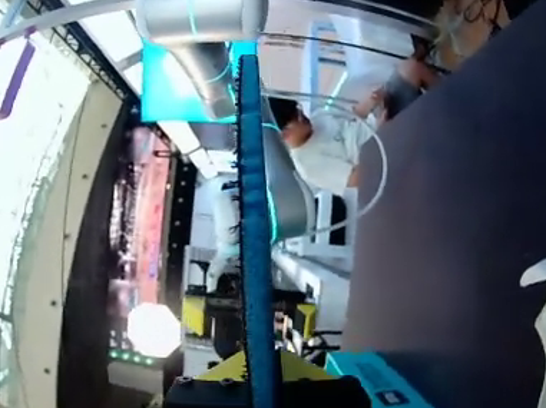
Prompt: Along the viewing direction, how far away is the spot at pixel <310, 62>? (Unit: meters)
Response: 2.287

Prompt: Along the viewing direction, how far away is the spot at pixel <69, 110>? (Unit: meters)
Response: 4.502

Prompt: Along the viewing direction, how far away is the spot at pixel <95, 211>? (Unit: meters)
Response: 5.386

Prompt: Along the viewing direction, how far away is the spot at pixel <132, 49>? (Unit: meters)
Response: 3.340

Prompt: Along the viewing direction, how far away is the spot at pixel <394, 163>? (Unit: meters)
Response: 0.779

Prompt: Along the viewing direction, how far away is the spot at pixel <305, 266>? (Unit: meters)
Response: 3.269

